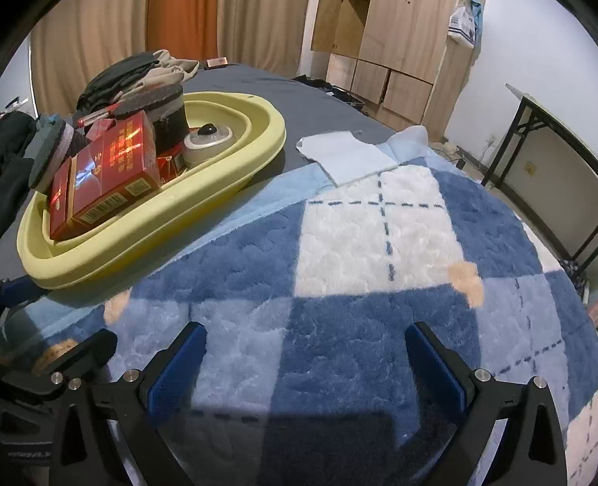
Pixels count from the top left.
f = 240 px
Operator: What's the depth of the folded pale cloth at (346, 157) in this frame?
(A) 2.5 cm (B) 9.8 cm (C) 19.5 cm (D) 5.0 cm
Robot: C
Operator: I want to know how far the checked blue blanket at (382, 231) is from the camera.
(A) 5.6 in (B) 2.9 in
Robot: A
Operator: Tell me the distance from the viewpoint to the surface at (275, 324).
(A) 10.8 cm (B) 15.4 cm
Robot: A
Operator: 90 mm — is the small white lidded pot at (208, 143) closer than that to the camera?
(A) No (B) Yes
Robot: A
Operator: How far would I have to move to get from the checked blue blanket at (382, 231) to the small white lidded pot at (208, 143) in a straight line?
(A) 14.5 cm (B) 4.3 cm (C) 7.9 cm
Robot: A
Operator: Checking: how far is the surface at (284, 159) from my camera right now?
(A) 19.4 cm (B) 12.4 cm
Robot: A
